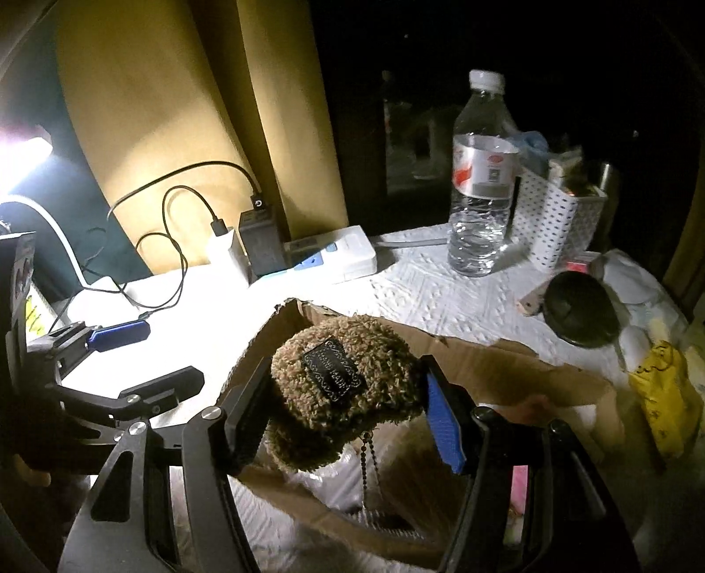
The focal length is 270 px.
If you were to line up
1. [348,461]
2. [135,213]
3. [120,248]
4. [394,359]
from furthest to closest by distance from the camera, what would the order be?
[120,248], [135,213], [348,461], [394,359]

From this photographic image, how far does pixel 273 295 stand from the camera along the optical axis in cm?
29.6

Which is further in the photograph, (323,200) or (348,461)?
(323,200)

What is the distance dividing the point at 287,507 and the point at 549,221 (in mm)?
361

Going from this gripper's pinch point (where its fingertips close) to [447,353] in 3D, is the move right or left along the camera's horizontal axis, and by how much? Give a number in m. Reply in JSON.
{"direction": "right", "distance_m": 0.063}

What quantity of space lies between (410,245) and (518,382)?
0.23m

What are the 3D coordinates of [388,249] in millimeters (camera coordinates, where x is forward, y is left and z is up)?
(346, -50, 49)

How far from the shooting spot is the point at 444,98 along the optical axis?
1.004 ft

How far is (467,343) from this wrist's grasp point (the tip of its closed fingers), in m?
0.08

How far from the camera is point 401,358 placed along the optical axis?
0.339ft

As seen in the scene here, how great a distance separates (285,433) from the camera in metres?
0.09

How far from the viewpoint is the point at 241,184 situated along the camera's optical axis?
253 mm

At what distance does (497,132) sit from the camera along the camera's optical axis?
18.4 cm

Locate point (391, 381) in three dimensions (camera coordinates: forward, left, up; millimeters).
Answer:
(97, -16, -35)

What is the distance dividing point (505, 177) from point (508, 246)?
0.15 metres

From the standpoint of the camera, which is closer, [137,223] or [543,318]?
[543,318]

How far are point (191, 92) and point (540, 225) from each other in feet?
1.32

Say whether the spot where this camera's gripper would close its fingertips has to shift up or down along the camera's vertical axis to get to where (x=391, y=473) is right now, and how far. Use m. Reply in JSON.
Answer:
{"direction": "down", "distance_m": 0.057}

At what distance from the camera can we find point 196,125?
7.52 inches

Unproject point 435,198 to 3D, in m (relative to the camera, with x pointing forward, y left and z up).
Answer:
(0.425, -0.144, 0.150)

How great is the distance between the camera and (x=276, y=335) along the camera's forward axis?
7.72 inches

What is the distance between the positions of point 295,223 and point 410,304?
164 mm

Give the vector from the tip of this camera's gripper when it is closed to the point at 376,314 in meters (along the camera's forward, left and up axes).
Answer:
(0.145, -0.026, 0.010)

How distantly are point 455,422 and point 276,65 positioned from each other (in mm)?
258

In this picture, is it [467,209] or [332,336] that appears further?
[467,209]

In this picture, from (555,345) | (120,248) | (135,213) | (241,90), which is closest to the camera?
(241,90)

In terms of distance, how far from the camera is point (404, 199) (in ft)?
1.36
